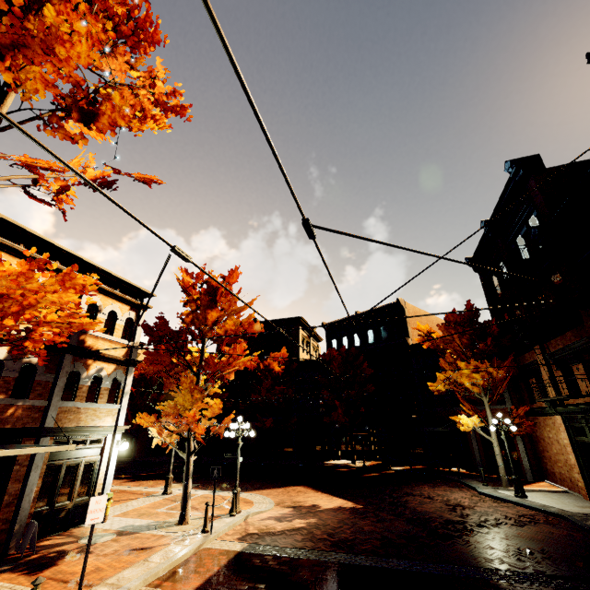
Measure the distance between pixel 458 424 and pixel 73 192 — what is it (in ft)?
72.9

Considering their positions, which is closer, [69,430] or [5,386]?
[5,386]

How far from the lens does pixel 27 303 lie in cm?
455

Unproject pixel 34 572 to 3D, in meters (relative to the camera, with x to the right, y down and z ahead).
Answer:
(-6.72, 7.15, 7.61)

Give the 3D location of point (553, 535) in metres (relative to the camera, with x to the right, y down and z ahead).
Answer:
(8.52, 7.91, 9.72)

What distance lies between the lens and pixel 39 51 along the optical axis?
5246mm

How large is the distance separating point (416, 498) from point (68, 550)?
14.3 m

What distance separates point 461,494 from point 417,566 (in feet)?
32.2

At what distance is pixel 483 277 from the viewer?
22.6m

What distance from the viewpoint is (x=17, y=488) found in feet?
30.6

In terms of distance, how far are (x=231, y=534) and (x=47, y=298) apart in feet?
32.8

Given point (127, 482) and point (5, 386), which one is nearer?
point (5, 386)

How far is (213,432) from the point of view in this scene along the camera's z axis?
11.6 m

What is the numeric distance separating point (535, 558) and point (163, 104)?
16099 mm

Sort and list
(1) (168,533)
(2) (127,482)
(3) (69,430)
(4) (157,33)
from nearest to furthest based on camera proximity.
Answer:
1. (4) (157,33)
2. (1) (168,533)
3. (3) (69,430)
4. (2) (127,482)

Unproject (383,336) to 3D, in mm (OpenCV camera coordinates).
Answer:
(8939, 4259, 29953)

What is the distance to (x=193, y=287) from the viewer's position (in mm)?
12000

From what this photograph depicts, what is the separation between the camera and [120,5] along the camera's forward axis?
8227mm

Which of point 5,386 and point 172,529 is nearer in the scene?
point 5,386

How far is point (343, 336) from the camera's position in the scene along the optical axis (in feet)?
111

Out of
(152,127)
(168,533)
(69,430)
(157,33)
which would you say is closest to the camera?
(157,33)

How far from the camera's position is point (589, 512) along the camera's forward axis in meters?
11.6

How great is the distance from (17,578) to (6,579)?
25cm
